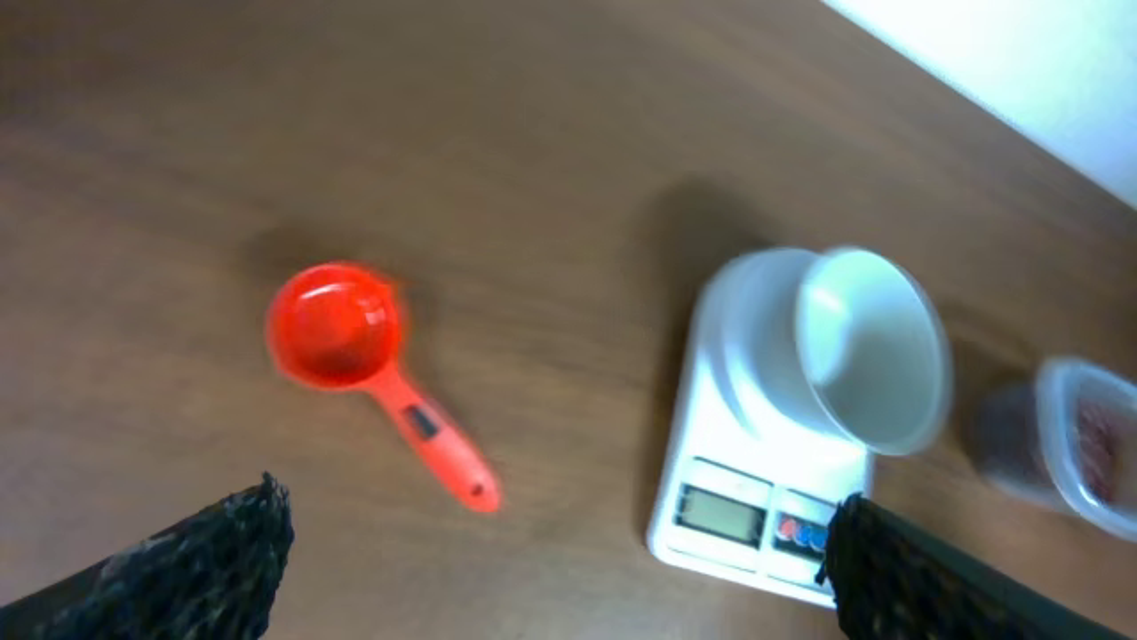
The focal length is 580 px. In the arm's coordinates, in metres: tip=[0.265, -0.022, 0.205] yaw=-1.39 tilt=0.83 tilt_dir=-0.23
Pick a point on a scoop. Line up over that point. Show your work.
Scoop: at (338, 328)
Going straight down, the gripper lands at: (389, 501)
Gap right in the image: about -0.034 m
Gap up in the image: about 0.081 m
Image right, in the arm's axes = (cos(yaw), sin(yaw)) = (cos(-1.39), sin(-1.39)) = (0.180, -0.984)
Image up, in the arm's axes = (-sin(yaw), cos(yaw)) = (0.984, 0.180)
Move = gap right * image right + gap up * image up = -0.034 * (0.180, -0.984) + 0.081 * (0.984, 0.180) = (0.074, 0.048) m
New position = tip + move = (0.265, -0.022) + (0.074, 0.048) = (0.339, 0.026) m
Distance to move = sqrt(0.074^2 + 0.048^2) = 0.088 m
Already lined up (within 0.02 m)? 0.088 >= 0.02, so no
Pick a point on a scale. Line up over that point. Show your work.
Scale: at (759, 473)
Going straight down, the gripper lands at: (389, 501)
Gap right in the image: about 0.219 m
Gap up in the image: about 0.018 m
Image right, in the arm's axes = (cos(yaw), sin(yaw)) = (cos(-1.39), sin(-1.39)) = (0.180, -0.984)
Image up, in the arm's axes = (-sin(yaw), cos(yaw)) = (0.984, 0.180)
Move = gap right * image right + gap up * image up = 0.219 * (0.180, -0.984) + 0.018 * (0.984, 0.180) = (0.057, -0.212) m
New position = tip + move = (0.265, -0.022) + (0.057, -0.212) = (0.322, -0.234) m
Distance to move = sqrt(0.057^2 + (-0.212)^2) = 0.220 m
Already lined up (within 0.02 m)? 0.220 >= 0.02, so no
